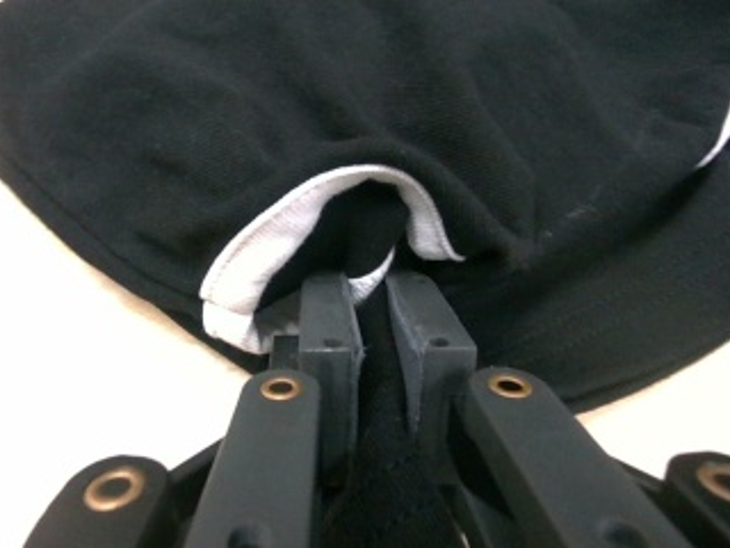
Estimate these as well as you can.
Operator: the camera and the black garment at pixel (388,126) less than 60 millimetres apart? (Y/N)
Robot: N.
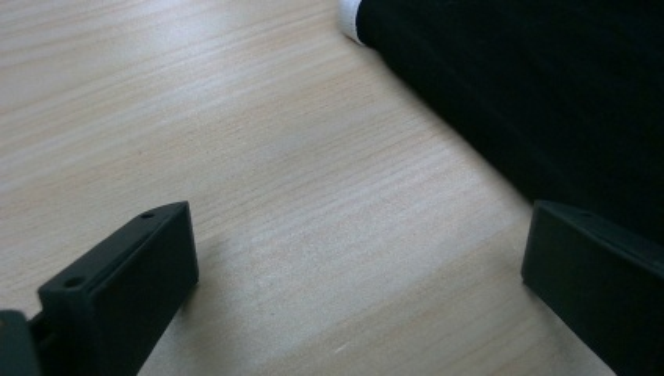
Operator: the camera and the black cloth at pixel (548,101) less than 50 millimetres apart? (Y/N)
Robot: N.
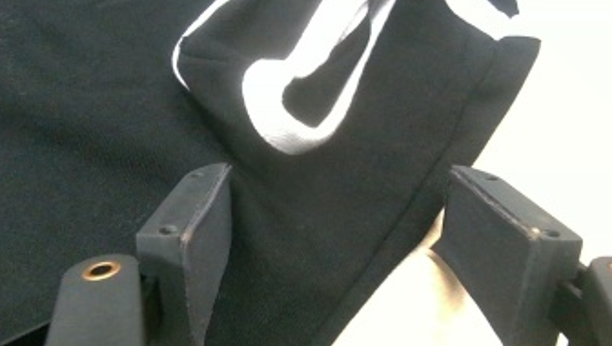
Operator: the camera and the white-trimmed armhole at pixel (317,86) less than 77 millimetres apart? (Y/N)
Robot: N.
